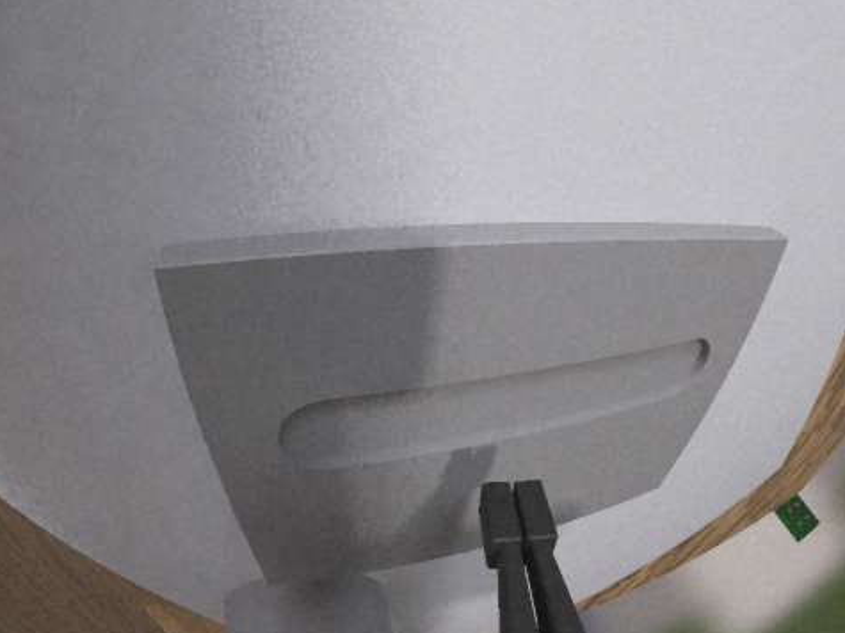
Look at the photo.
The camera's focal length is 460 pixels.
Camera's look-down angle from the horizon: 52 deg
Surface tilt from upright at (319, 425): 90 deg
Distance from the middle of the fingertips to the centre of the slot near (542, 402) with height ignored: 2 cm
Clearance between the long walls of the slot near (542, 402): 3 cm
